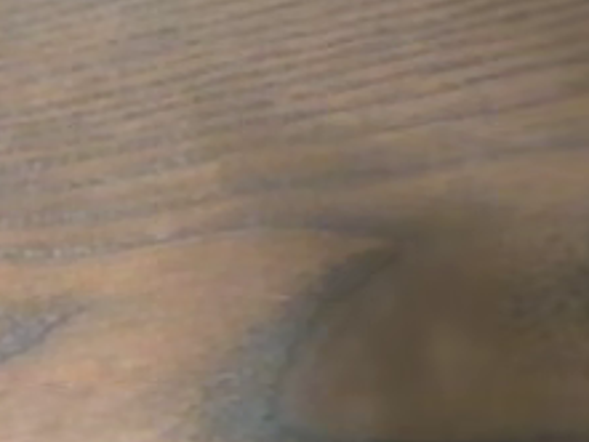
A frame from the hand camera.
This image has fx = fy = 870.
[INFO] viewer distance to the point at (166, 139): 23.2 cm.
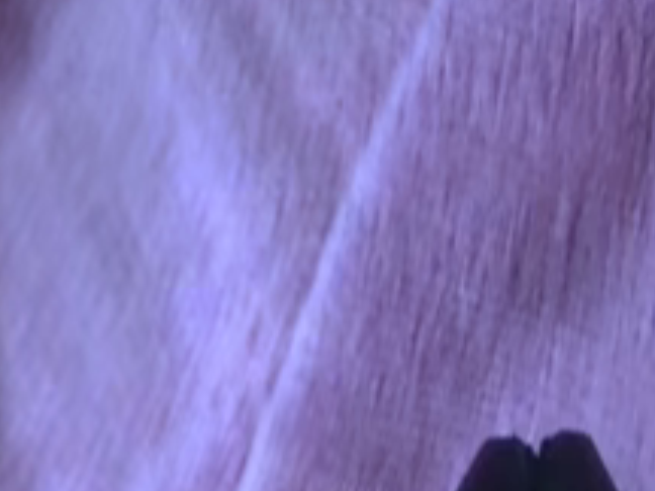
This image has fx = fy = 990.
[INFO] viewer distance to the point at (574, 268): 13.9 cm.
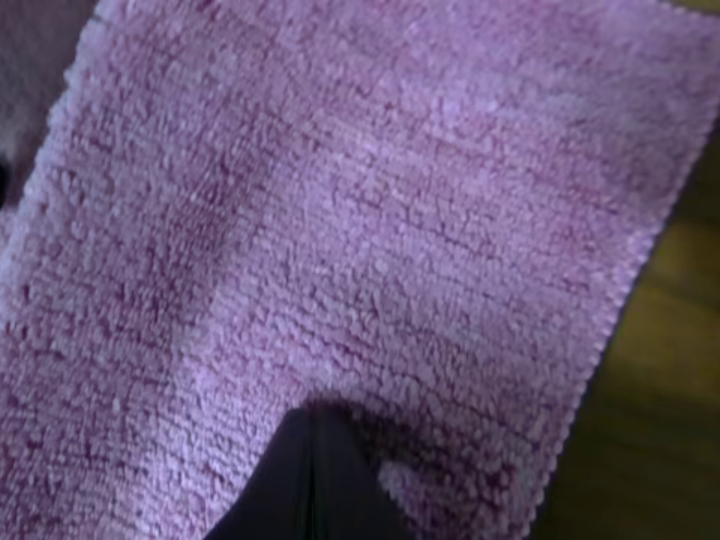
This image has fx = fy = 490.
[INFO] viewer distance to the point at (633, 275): 9.3 cm.
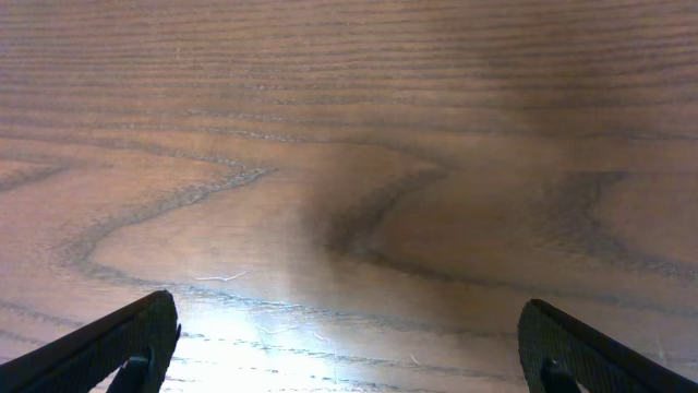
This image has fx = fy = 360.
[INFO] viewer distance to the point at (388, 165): 16.8 cm.
